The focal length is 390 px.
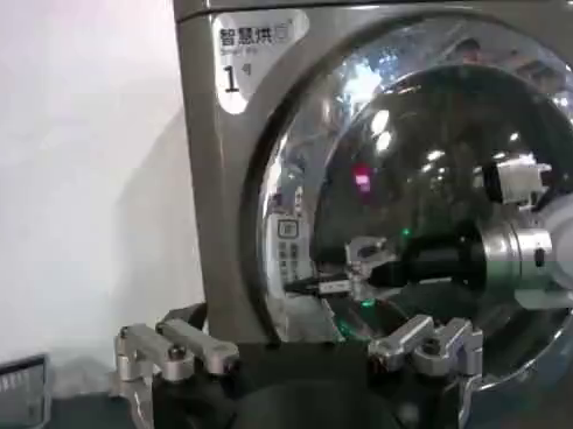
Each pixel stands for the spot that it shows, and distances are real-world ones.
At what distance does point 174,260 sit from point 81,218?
0.32 m

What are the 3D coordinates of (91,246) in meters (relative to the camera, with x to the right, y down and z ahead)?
(-0.621, 0.102, 1.202)

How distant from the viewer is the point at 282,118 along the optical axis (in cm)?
47.8

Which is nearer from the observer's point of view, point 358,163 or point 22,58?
point 358,163

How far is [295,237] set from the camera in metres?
0.47

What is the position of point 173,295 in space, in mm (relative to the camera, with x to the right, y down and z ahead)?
(-376, 269, 1262)

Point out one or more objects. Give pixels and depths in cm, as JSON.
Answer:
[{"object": "door", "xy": [428, 152], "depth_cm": 53.0}]

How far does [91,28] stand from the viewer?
1.13 meters

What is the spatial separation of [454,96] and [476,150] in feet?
0.26

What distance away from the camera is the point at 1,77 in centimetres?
109.8

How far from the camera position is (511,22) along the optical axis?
1.746 feet

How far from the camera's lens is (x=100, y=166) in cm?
118.1

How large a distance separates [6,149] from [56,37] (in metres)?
0.37

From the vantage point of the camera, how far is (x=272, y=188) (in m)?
0.46

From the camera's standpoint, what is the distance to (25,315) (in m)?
1.19

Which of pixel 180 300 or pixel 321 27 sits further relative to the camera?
pixel 180 300

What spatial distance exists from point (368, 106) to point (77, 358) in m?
1.24
